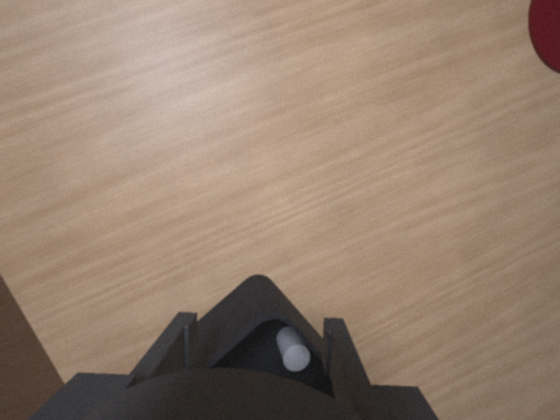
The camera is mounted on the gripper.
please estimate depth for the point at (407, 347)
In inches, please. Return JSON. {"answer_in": 11.0}
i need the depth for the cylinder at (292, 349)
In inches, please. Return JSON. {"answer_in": 8.8}
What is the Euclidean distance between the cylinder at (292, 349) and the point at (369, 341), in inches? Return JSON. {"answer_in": 3.5}
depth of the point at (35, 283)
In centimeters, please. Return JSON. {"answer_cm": 21.8}
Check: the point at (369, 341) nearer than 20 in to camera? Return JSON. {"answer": true}
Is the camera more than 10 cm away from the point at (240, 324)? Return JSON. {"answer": true}
